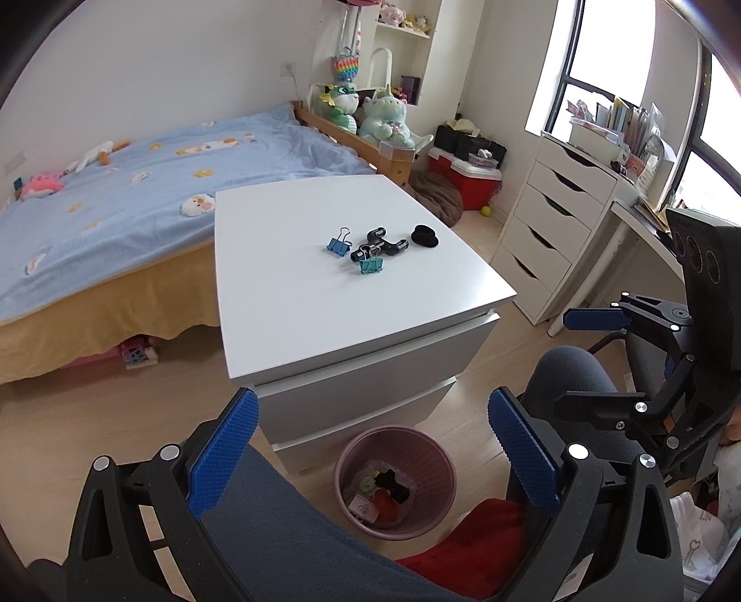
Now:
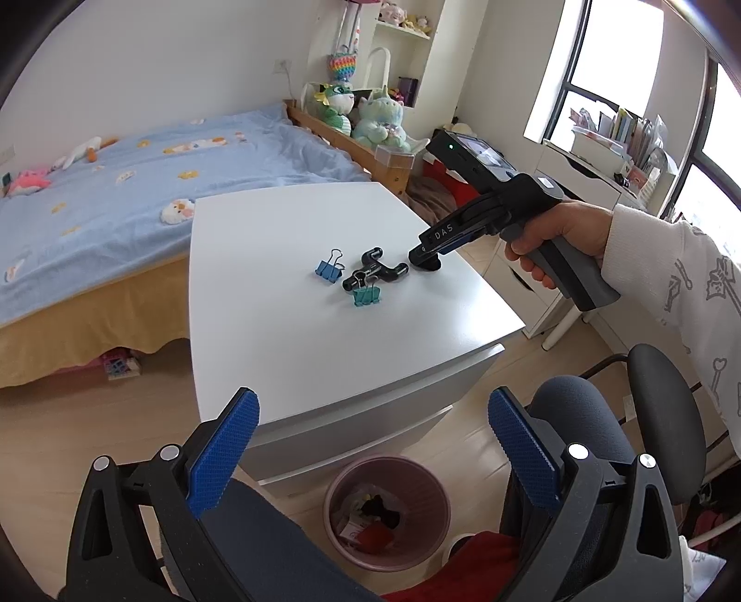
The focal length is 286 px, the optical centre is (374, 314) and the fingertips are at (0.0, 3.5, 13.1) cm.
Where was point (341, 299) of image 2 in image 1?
[349, 269]
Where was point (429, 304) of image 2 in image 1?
[427, 273]
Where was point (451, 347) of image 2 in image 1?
[448, 308]
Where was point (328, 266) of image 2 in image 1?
[338, 242]
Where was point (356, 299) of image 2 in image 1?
[362, 268]
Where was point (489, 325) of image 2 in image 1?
[482, 292]
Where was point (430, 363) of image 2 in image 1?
[428, 320]
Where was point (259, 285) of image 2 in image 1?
[277, 260]
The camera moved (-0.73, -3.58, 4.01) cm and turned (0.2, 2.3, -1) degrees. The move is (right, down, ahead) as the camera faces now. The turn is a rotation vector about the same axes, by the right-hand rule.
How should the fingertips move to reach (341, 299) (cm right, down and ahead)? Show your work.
Match in image 1: (349, 269)
Lens distortion: small
Without the rotation = (349, 269) rotated by (-0.2, -2.3, 1) degrees = (338, 269)
Shift in y = 269 - 299 = -30 px
Pixels from centre = 269 - 314 = -45 px
Depth = (focal length * move down - pixels from centre * move ahead) / shift = (286 * (-3.58) - (-45) * 4.01) / (-30) = (-1023.88 - (-180.45)) / (-30) = -843.43 / (-30) = 28.1 cm
Right of the camera = (x - centre x) * depth / focal length = (341 - 374) * 28.1 / 286 = -3.2 cm
Down from the camera = (y - centre y) * depth / focal length = (299 - 314) * 28.1 / 286 = -1.5 cm
Offset = (right, down, depth) - fingertips = (-3.2, -1.5, 28.1) - (0.0, 3.5, 13.1) = (-3.2, -5.0, 15.0) cm
If I closed now, would that point be between the fingertips? no
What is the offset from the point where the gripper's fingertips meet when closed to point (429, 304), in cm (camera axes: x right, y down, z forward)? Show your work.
Match in image 1: (427, 273)
Lens distortion: small
Without the rotation = (427, 273) rotated by (-0.2, -2.3, 1) degrees = (416, 275)
Shift in y = 275 - 304 = -29 px
Pixels from centre = 275 - 314 = -39 px
Depth = (focal length * move down - pixels from centre * move ahead) / shift = (286 * (-3.58) - (-39) * 4.01) / (-29) = (-1023.88 - (-156.39)) / (-29) = -867.49 / (-29) = 29.9 cm
Right of the camera = (x - centre x) * depth / focal length = (429 - 374) * 29.9 / 286 = 5.8 cm
Down from the camera = (y - centre y) * depth / focal length = (304 - 314) * 29.9 / 286 = -1.0 cm
Offset = (right, down, depth) - fingertips = (5.8, -1.0, 29.9) - (0.0, 3.5, 13.1) = (5.8, -4.5, 16.8) cm
If I closed now, would that point be between the fingertips? no
